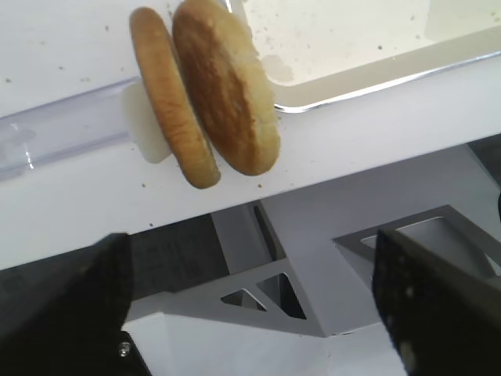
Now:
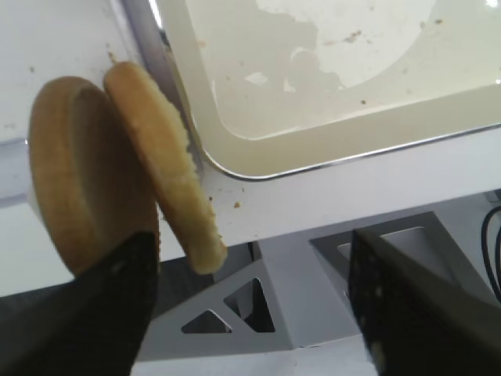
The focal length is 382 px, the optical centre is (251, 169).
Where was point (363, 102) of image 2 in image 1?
[380, 47]
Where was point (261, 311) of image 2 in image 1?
[291, 300]
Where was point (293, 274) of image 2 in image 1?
[319, 269]
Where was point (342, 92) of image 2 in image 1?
[361, 38]
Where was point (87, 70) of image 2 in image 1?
hidden
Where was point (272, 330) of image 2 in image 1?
[303, 317]
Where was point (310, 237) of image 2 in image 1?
[333, 235]
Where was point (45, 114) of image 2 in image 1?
[141, 16]
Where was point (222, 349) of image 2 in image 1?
[259, 322]
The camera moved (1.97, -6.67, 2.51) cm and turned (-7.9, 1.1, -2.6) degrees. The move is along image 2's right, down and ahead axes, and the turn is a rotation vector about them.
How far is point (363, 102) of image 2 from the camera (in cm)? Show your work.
In image 1: (380, 47)
Lens distortion: small
Without the rotation = (380, 47) rotated by (7.9, -1.1, 2.6) degrees = (386, -7)
Parallax in y = -7 − 102 = -109 px
Pixels from centre = -7 − 169 = -176 px
Depth = (focal length × move down − pixels from centre × move ahead) ÷ parallax = (382 × (-6.67) − (-176) × 2.51) ÷ (-109) = (-2547.94 − (-441.76)) ÷ (-109) = -2106.18 ÷ (-109) = 19.3 cm
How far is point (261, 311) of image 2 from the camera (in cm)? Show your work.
In image 1: (291, 300)
Lens distortion: small
Without the rotation = (291, 300) rotated by (7.9, -1.1, 2.6) degrees = (278, 245)
Parallax in y = 245 − 311 = -66 px
Pixels from centre = 245 − 169 = 76 px
Depth = (focal length × move down − pixels from centre × move ahead) ÷ parallax = (382 × (-6.67) − 76 × 2.51) ÷ (-66) = (-2547.94 − 190.76) ÷ (-66) = -2738.7 ÷ (-66) = 41.5 cm
